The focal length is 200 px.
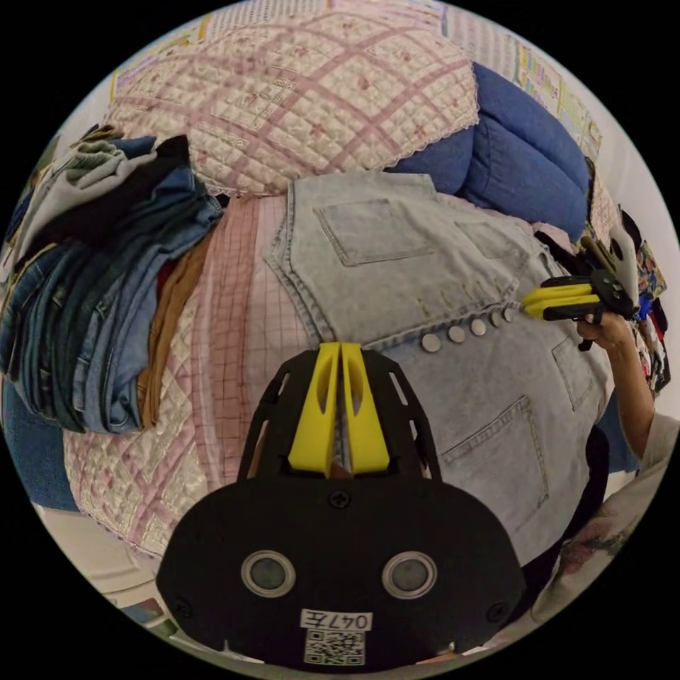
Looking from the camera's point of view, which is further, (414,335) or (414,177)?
(414,177)

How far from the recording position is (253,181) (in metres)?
0.45

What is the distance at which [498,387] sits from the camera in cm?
28.9

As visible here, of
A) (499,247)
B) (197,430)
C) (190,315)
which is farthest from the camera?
(499,247)

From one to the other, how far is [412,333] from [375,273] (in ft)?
0.49

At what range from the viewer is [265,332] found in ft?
1.06

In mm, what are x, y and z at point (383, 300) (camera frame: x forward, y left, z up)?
(355, -73, 85)

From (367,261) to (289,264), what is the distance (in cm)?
16.5

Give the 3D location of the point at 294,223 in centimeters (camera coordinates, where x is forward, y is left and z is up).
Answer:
(45.2, 12.9, 32.1)

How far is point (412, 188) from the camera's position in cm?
53.7

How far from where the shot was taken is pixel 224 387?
0.28 metres

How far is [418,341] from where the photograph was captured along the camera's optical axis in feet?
1.07

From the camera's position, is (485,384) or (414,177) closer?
(485,384)

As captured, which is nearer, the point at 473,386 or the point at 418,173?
the point at 473,386

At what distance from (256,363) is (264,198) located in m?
0.57

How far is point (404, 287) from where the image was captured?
37.6cm

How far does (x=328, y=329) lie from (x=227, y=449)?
0.24 metres

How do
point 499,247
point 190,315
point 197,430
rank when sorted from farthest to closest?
point 499,247 → point 190,315 → point 197,430

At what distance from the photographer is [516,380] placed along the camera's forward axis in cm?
29.5

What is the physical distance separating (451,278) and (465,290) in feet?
0.13

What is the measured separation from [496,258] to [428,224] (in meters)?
0.25

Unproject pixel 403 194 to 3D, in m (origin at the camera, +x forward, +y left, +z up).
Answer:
(0.534, -0.199, 0.509)

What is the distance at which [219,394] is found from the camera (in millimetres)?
273
